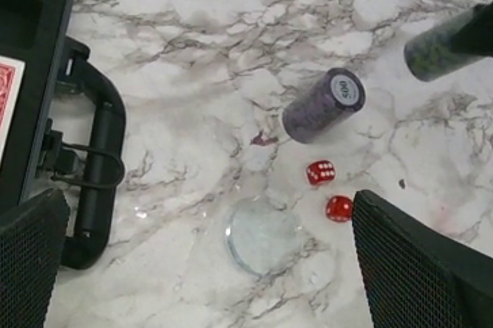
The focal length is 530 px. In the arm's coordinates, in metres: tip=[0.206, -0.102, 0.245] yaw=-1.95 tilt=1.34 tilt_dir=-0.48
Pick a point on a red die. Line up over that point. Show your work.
Red die: at (340, 206)
Where the gripper would land: (78, 308)
Gap right in the image ≈ 0.200 m
Gap up in the image ≈ 0.089 m
Image right, in the arm's axes = (cos(yaw), sin(yaw)) = (cos(-1.95), sin(-1.95)) = (-0.370, -0.929)
Image up, in the arm's axes = (-sin(yaw), cos(yaw)) = (0.929, -0.370)
Move = gap right × image right + gap up × image up = 0.200 × (-0.370, -0.929) + 0.089 × (0.929, -0.370) = (0.009, -0.219) m
Target = tip + move = (0.206, -0.102) + (0.009, -0.219) = (0.215, -0.321) m
Distance to move = √(0.009² + (-0.219)²) = 0.219 m
Lined up to begin with (within 0.02 m)? 0.219 ≥ 0.02, so no
